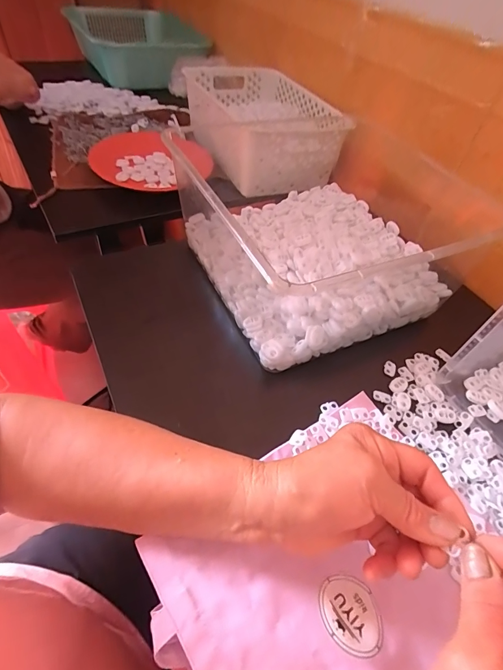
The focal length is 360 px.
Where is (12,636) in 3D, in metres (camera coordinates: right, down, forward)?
(-0.129, 0.163, 0.195)

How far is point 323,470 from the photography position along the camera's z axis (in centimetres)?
22.1

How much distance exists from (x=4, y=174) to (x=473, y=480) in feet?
4.084

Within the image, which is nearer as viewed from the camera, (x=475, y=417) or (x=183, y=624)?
(x=183, y=624)

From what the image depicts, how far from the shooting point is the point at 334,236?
0.450 metres

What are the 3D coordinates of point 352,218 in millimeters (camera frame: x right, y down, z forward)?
(142, -164, 509)

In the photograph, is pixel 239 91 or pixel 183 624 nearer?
pixel 183 624

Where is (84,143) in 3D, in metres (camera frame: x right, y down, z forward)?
(-0.315, -0.361, 0.684)

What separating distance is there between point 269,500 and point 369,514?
0.058 meters

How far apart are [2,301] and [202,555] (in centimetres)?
70.9

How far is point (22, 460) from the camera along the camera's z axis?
25.8cm

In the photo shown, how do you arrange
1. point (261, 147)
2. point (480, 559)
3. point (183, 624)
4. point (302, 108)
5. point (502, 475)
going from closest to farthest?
point (480, 559), point (183, 624), point (502, 475), point (261, 147), point (302, 108)

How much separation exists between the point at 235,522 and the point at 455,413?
0.264 m

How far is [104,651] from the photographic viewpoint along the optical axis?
10.67 inches

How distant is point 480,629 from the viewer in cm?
17.2

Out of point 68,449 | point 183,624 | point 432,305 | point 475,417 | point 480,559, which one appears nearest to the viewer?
point 480,559

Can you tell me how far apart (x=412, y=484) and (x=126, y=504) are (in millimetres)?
192

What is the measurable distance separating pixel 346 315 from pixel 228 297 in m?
0.136

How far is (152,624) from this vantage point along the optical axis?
0.228m

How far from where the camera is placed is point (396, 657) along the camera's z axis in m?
0.238

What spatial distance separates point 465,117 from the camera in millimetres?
454

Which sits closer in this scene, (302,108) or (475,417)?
(475,417)

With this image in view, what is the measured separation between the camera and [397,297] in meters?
0.413
